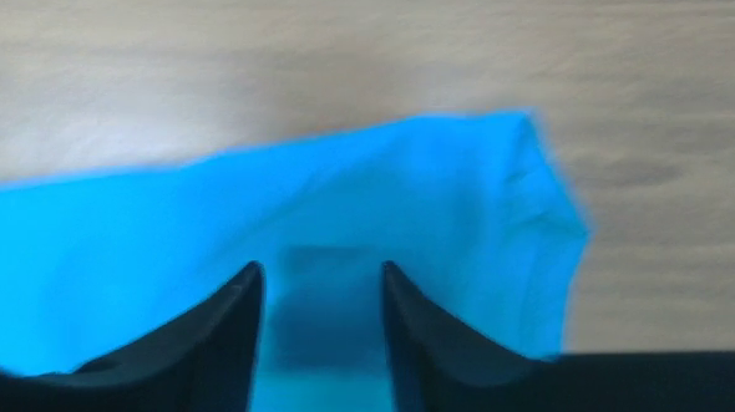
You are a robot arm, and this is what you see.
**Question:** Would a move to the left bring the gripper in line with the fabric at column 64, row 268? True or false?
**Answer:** True.

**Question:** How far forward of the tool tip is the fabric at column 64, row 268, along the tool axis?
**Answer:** 13 mm or so.

